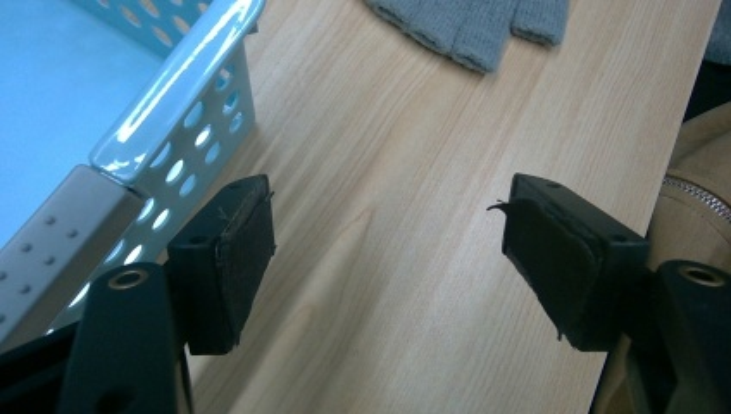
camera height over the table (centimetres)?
15.9 centimeters
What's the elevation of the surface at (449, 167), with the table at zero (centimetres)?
0.0 centimeters
